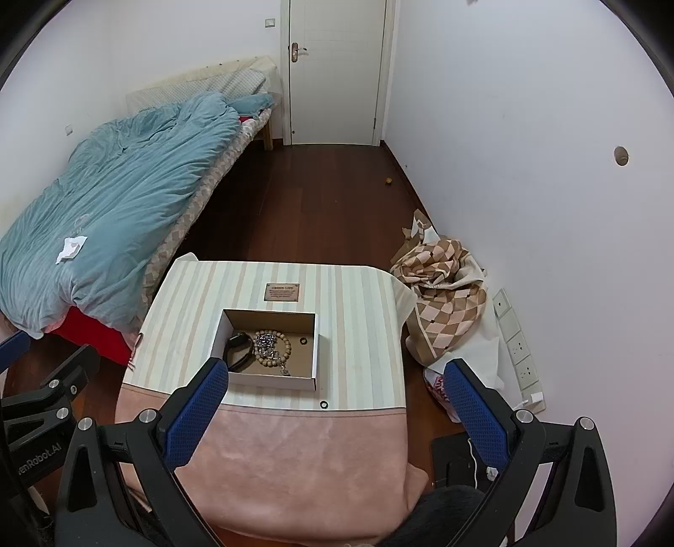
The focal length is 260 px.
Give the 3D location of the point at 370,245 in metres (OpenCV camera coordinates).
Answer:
(0.182, -0.214, 1.345)

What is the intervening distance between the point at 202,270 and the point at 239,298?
146mm

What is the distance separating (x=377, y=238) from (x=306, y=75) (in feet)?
5.412

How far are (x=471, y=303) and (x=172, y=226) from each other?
1.002 metres

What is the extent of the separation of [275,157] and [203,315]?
1.940 m

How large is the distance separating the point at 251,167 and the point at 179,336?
1.830 meters

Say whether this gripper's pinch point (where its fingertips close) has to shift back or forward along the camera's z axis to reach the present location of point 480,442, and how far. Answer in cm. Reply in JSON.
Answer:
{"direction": "back", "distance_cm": 5.8}

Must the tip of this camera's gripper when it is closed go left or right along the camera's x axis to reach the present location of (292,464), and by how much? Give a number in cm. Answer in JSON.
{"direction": "left", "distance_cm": 7.1}

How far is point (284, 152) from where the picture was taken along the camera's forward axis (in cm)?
210.2

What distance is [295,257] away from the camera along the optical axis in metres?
1.261

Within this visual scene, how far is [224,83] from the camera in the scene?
154.2 centimetres

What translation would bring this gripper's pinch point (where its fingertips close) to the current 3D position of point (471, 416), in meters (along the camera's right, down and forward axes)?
(0.051, 0.014, -0.048)

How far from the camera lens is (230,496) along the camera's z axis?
0.293m

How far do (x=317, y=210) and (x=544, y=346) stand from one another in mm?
1353

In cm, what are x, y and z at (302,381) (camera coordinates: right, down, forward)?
(-5.1, 14.9, 38.4)

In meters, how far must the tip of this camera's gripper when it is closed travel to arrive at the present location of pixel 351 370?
0.351

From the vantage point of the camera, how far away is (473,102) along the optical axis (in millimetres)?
766

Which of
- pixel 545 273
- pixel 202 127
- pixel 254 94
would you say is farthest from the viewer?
pixel 254 94

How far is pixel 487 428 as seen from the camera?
69 millimetres

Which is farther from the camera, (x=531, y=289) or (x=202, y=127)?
(x=202, y=127)

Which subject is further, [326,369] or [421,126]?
[421,126]

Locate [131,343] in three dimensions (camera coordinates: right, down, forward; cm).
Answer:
(-56.8, 16.2, 54.5)

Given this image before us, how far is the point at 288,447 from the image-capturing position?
362 millimetres

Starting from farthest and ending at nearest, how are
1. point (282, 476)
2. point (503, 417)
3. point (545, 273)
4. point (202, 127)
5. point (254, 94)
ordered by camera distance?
point (254, 94), point (202, 127), point (545, 273), point (282, 476), point (503, 417)

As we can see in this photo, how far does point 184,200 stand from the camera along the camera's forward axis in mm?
729

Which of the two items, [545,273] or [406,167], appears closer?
[545,273]

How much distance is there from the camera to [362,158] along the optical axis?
205.2 centimetres
